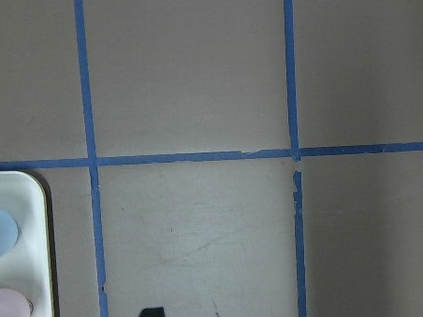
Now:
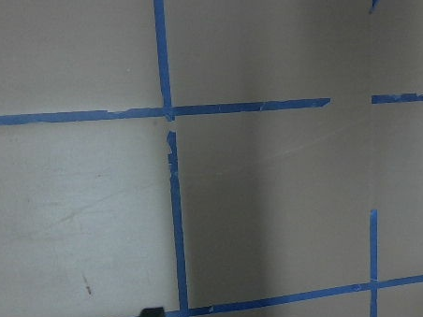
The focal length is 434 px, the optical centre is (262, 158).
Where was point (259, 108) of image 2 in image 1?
[382, 150]
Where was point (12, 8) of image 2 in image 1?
[168, 65]
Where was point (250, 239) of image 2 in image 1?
[370, 280]
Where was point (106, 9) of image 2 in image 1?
[244, 62]
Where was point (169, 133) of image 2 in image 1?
[295, 172]
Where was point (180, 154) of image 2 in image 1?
[304, 193]
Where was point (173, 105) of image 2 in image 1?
[300, 146]
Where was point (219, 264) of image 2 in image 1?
[339, 302]
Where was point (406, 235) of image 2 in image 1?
out of view
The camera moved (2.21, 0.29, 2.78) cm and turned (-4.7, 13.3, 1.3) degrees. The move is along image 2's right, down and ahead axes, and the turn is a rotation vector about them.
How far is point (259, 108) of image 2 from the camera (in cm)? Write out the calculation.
In image 1: (382, 150)
Lens distortion: small
With the camera's turn undone = (382, 150) rotated by (4.7, -13.3, -1.3) degrees = (278, 113)
Parallax in x = 278 - 259 = 19 px
Pixels from centre = 278 - 262 = 16 px
Depth = (focal length · move right - pixels from centre · move ahead) / parallax = (434 · 2.21 - 16 · 2.78) / 19 = (959.14 - 44.48) / 19 = 914.66 / 19 = 48.1 cm
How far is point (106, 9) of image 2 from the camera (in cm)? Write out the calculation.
In image 1: (244, 62)
Lens distortion: small
With the camera's turn undone = (244, 62) rotated by (4.7, -13.3, -1.3) degrees = (136, 21)
Parallax in x = 136 - 106 = 30 px
Pixels from centre = 136 - 262 = -126 px
Depth = (focal length · move right - pixels from centre · move ahead) / parallax = (434 · 2.21 - (-126) · 2.78) / 30 = (959.14 - (-350.28)) / 30 = 1309.42 / 30 = 43.6 cm
